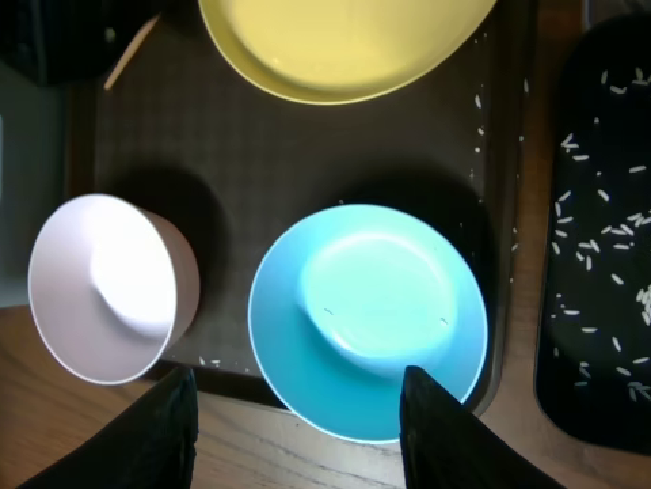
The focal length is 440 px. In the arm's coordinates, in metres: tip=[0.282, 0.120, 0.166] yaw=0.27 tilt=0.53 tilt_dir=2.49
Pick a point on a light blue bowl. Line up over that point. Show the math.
Light blue bowl: pixel (368, 300)
Spot straight below the gripper: (394, 299)
Offset right in the image ≈ -0.015 m
Offset up in the image ≈ -0.002 m
Image right, in the arm's axes = (cos(yaw), sin(yaw)) = (cos(0.27), sin(0.27)) = (0.964, 0.267)
Image up, in the arm's axes = (-sin(yaw), cos(yaw)) = (-0.267, 0.964)
Move = offset right × image right + offset up × image up = -0.015 × (0.964, 0.267) + (-0.002) × (-0.267, 0.964) = (-0.014, -0.006) m
New position = tip + move = (0.282, 0.120) + (-0.014, -0.006) = (0.268, 0.114) m
Length of the move = √((-0.014)² + (-0.006)²) = 0.015 m
Lined up before the move (within 0.02 m)? 0.015 < 0.02, so yes
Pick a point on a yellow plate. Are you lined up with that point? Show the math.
Yellow plate: pixel (322, 52)
Spot straight below the gripper: (394, 299)
Offset right in the image ≈ -0.043 m
Offset up in the image ≈ 0.147 m
Image right, in the arm's axes = (cos(yaw), sin(yaw)) = (cos(0.27), sin(0.27)) = (0.964, 0.267)
Image up, in the arm's axes = (-sin(yaw), cos(yaw)) = (-0.267, 0.964)
Move = offset right × image right + offset up × image up = -0.043 × (0.964, 0.267) + 0.147 × (-0.267, 0.964) = (-0.081, 0.130) m
New position = tip + move = (0.282, 0.120) + (-0.081, 0.130) = (0.201, 0.250) m
Length of the move = √((-0.081)² + 0.130²) = 0.153 m
Lined up (within 0.02 m)? 0.153 ≥ 0.02, so no
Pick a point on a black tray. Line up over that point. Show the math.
Black tray: pixel (232, 158)
Spot straight below the gripper: (394, 299)
Offset right in the image ≈ -0.106 m
Offset up in the image ≈ 0.087 m
Image right, in the arm's axes = (cos(yaw), sin(yaw)) = (cos(0.27), sin(0.27)) = (0.964, 0.267)
Image up, in the arm's axes = (-sin(yaw), cos(yaw)) = (-0.267, 0.964)
Move = offset right × image right + offset up × image up = -0.106 × (0.964, 0.267) + 0.087 × (-0.267, 0.964) = (-0.125, 0.056) m
New position = tip + move = (0.282, 0.120) + (-0.125, 0.056) = (0.157, 0.176) m
Length of the move = √((-0.125)² + 0.056²) = 0.137 m
Lined up before the move (within 0.02 m)? 0.137 ≥ 0.02, so no
